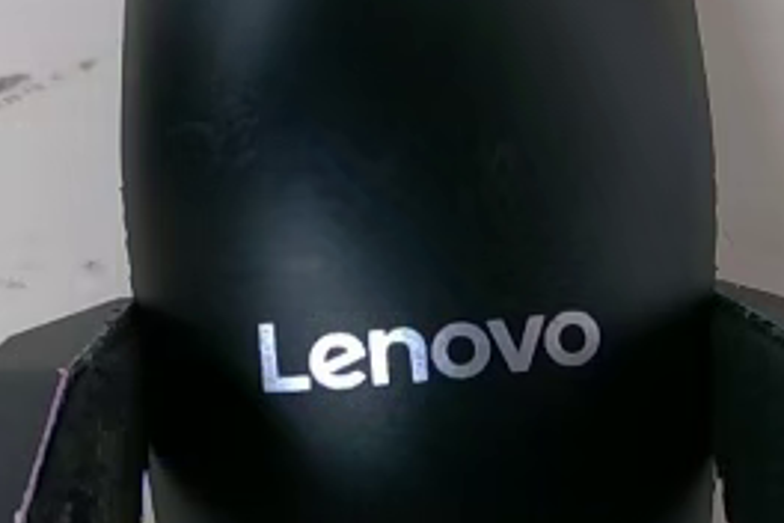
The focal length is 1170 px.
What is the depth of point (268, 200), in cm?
9.4
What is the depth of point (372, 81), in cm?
9.5
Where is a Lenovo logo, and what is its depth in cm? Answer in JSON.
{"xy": [343, 361], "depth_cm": 8.9}
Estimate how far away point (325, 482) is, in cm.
8.9
